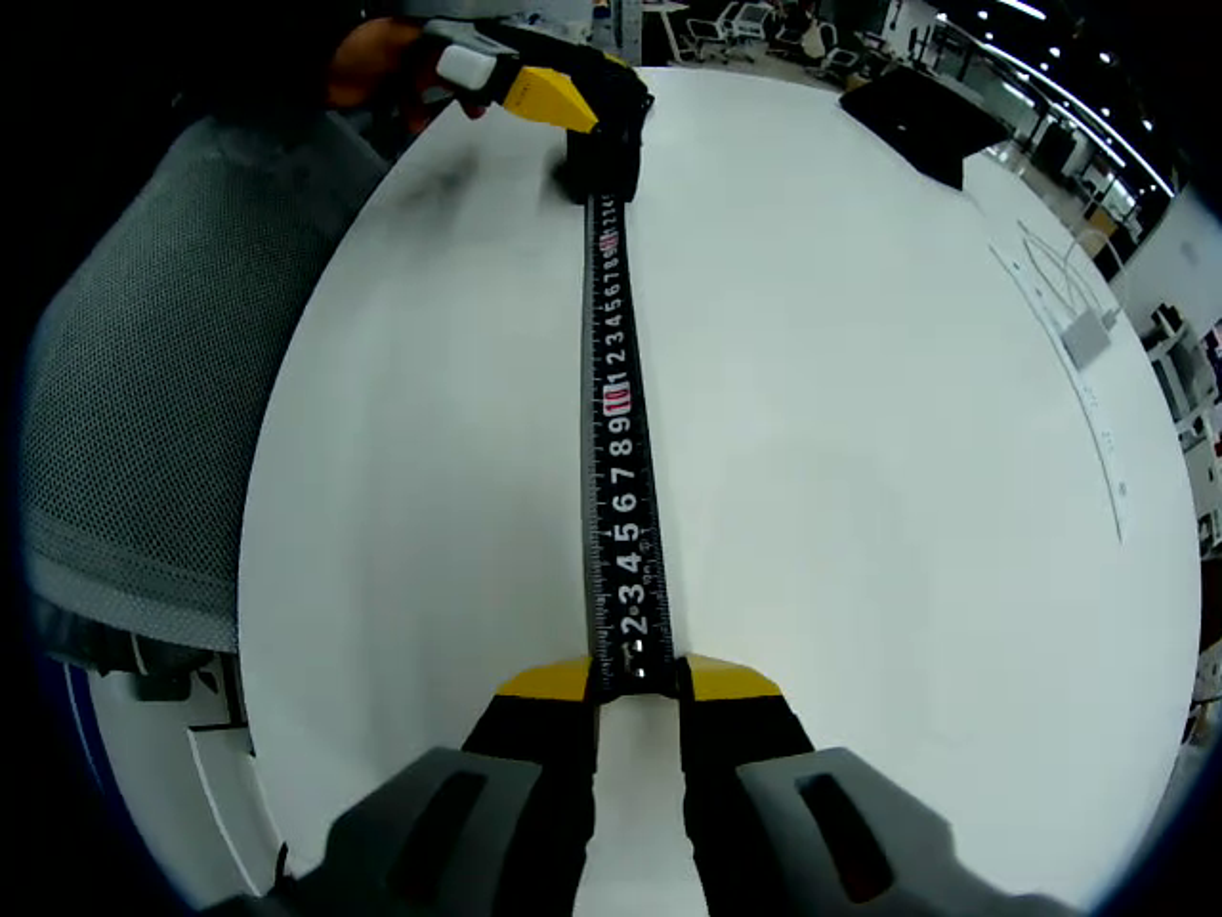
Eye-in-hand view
Input: Could you tell me whether the drawn-out dark numbered blade at x=625, y=572 would fit into a gap 1.1 centimetres wide? Reply YES or NO.
Output: NO
Input: How far does the drawn-out dark numbered blade at x=625, y=572 lie from the point of view of this shot? Tell me briefly.
Output: About 12.2 centimetres from the camera.
